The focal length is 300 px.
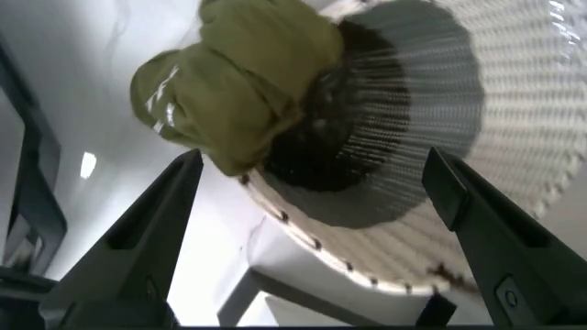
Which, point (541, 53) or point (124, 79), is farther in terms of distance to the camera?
point (124, 79)

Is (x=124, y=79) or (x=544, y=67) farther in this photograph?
(x=124, y=79)

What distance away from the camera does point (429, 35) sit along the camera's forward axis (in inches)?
19.80

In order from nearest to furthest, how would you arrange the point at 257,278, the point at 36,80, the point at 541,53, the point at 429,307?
1. the point at 541,53
2. the point at 36,80
3. the point at 257,278
4. the point at 429,307

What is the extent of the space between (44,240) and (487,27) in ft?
2.173

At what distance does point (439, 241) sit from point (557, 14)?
1.006ft

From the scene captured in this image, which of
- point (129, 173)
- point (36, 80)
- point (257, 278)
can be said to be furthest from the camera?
point (257, 278)

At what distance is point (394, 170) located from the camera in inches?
23.05

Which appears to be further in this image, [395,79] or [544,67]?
[395,79]

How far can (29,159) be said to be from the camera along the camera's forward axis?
1.130 ft

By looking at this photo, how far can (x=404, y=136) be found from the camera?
24.39 inches

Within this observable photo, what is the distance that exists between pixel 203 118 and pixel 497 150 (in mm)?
481

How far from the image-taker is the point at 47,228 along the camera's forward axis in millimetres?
366

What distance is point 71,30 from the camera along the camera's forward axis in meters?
0.496

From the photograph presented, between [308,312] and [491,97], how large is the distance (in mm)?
615

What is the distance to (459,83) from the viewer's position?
0.528m

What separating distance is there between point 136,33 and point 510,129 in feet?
2.181

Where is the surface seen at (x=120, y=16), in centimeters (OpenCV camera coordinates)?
(-30.0, -26.5, 51.8)

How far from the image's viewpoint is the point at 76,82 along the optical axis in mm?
521

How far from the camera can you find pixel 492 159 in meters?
0.475

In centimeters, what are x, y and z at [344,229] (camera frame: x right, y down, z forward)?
(7.2, 8.6, 40.3)

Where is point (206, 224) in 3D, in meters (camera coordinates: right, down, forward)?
(-0.195, 0.134, 0.689)

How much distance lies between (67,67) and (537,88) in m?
0.764
